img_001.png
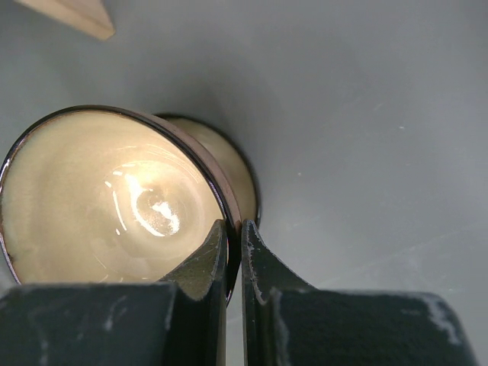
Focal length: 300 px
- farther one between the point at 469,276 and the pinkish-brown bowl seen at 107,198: The point at 469,276
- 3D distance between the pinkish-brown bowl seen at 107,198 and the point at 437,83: 24.7 cm
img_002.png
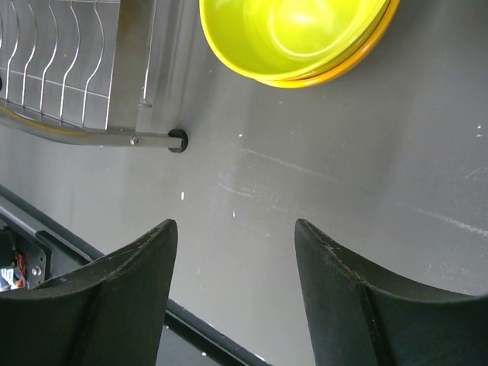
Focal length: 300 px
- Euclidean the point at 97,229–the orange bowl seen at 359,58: 35.6 cm
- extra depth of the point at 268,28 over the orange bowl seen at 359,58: 5.1 cm
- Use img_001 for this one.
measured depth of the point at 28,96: 28.9 cm
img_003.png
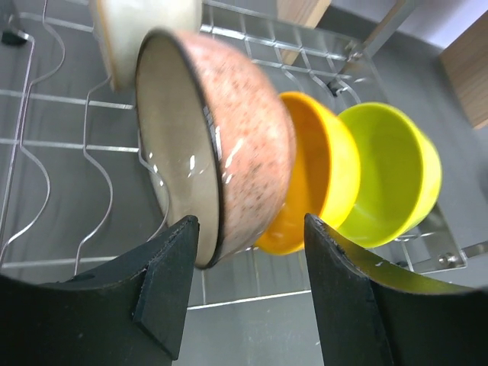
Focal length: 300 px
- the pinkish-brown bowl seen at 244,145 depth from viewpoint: 12.6 cm
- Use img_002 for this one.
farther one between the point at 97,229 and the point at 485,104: The point at 97,229
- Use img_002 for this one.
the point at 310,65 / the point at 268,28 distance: 8.1 cm
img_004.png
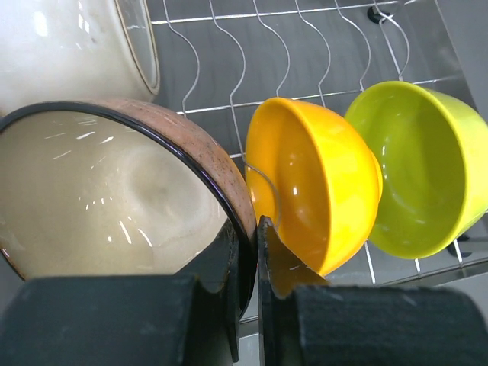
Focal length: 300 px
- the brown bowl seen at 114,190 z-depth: 15.9 cm
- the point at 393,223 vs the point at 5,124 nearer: The point at 5,124
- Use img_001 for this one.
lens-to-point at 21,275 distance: 16.3 cm
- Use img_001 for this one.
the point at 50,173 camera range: 16.6 cm
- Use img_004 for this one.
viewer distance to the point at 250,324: 11.5 cm
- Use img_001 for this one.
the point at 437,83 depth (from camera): 22.0 cm
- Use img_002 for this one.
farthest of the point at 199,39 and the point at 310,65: The point at 199,39
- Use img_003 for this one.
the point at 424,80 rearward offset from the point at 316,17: 18.9 cm
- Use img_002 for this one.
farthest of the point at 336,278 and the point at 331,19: The point at 331,19
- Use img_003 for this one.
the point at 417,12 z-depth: 59.3 cm
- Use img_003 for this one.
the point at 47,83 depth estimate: 27.2 cm
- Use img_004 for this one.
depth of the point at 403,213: 20.3 cm
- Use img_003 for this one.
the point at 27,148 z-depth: 23.9 cm
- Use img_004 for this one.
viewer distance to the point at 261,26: 30.9 cm
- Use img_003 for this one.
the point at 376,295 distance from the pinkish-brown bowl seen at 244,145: 8.0 cm
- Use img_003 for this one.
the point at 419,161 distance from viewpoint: 21.7 cm
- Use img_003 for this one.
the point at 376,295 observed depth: 6.2 cm
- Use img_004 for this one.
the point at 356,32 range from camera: 32.2 cm
